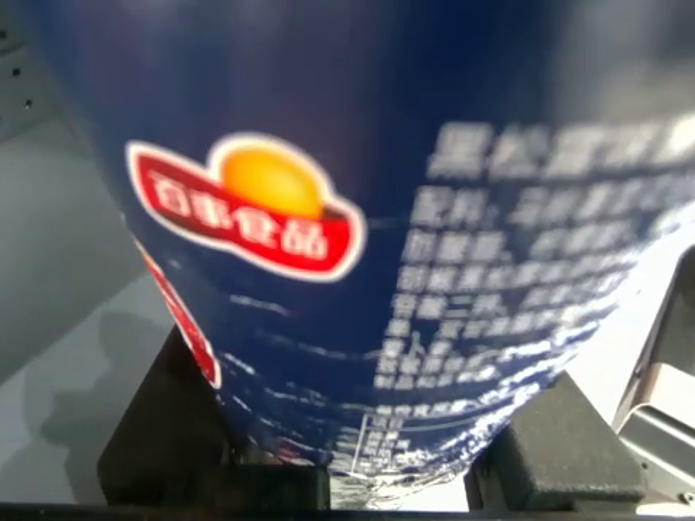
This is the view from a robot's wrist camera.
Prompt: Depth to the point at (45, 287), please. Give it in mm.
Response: 239

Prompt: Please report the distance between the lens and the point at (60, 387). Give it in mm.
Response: 211

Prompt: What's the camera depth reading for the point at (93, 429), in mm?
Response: 203

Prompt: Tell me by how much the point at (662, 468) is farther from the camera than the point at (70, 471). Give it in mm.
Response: 169

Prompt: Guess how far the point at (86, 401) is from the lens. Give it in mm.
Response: 210

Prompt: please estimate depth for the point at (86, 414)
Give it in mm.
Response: 207

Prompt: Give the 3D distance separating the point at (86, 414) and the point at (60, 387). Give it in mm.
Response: 20

